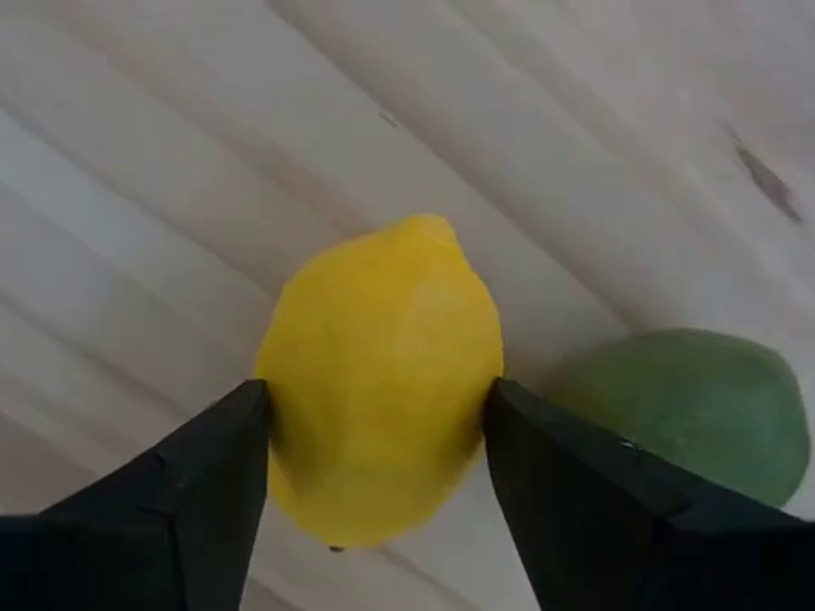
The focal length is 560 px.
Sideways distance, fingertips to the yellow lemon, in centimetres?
0.3 centimeters to the left

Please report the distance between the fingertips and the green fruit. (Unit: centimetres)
5.7 centimeters

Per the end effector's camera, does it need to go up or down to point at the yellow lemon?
up

